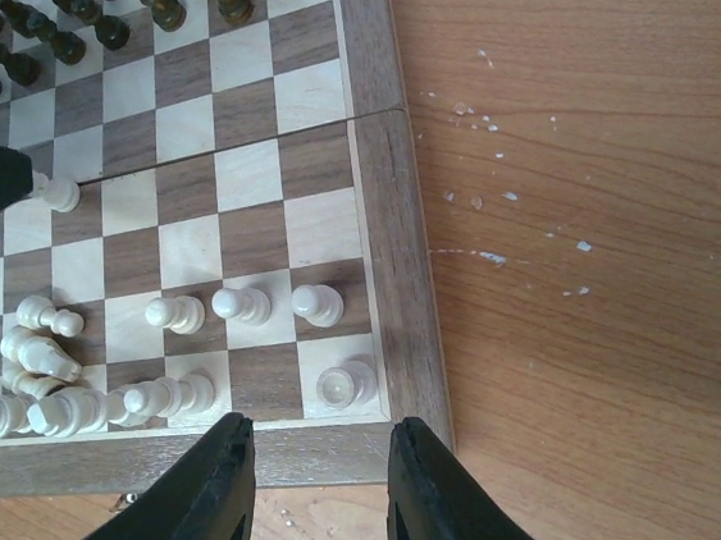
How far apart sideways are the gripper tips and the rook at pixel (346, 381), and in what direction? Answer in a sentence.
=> To be in line with the rook at pixel (346, 381), the fingertips should slide 0.006 m to the right.
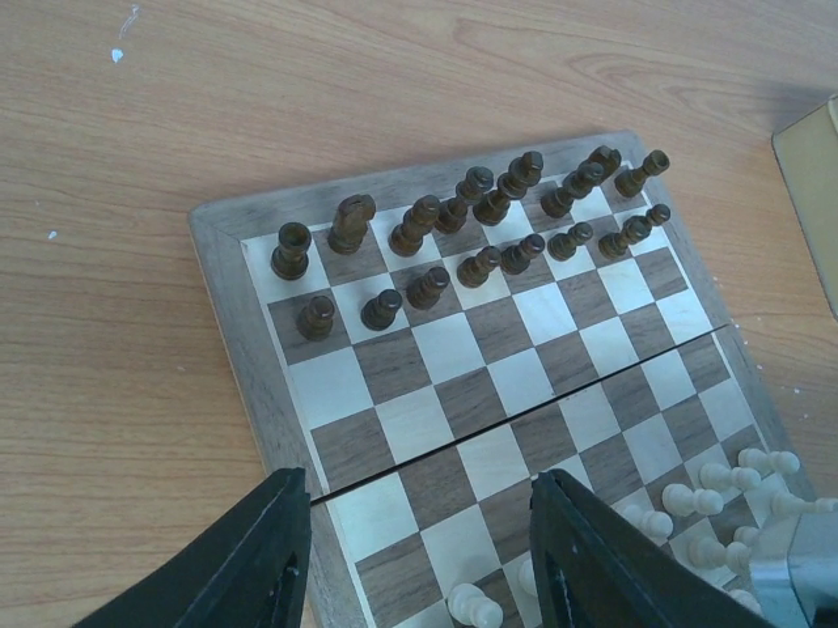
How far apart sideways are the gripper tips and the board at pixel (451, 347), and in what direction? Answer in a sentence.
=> To be in line with the board at pixel (451, 347), the fingertips should slide 0.015 m to the right.
